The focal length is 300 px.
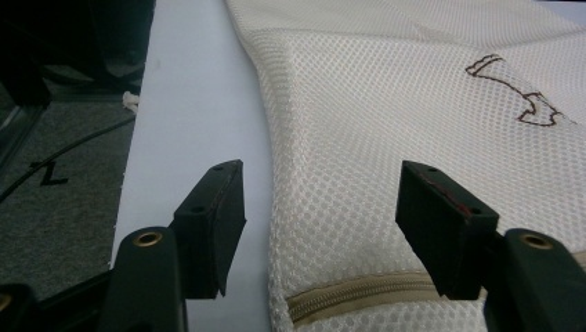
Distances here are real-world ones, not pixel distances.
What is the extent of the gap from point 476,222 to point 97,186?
87.5cm

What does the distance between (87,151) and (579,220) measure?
0.98 m

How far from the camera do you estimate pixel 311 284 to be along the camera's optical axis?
0.11m

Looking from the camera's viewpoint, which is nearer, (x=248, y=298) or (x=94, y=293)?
(x=94, y=293)

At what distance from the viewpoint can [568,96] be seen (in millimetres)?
248

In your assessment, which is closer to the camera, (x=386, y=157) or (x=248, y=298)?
(x=248, y=298)

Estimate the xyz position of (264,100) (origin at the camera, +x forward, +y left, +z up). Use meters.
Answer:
(0.186, 0.018, 0.041)

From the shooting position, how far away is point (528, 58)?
0.855ft

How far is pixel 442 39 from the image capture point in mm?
293

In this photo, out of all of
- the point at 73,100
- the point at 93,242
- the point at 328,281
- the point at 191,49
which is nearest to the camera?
the point at 328,281

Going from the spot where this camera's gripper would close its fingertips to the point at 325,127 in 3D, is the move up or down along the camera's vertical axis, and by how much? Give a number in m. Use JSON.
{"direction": "up", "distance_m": 0.030}

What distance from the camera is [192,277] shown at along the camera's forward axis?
0.236ft

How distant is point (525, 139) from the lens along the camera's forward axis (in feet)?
0.63

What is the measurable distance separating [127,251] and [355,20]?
0.30 metres

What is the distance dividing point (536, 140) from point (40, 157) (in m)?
1.02

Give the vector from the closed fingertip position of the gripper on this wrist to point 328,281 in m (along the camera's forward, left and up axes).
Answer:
(0.002, -0.004, -0.037)

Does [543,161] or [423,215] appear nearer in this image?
[423,215]

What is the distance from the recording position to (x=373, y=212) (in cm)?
14.3

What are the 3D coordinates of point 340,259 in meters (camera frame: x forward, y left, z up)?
(0.123, -0.020, -0.038)

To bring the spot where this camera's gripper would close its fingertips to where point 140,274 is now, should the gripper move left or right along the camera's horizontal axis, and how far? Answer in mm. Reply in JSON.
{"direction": "left", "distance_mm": 38}

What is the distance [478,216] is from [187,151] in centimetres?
13.5

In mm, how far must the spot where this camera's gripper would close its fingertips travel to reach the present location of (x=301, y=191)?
33

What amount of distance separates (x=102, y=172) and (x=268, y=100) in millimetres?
775

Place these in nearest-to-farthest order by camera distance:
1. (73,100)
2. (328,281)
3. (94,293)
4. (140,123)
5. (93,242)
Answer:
(94,293)
(328,281)
(140,123)
(93,242)
(73,100)

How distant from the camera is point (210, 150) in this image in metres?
0.16

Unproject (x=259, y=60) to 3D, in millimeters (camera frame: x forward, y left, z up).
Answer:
(204, 23, 72)

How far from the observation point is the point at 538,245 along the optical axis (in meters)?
0.06
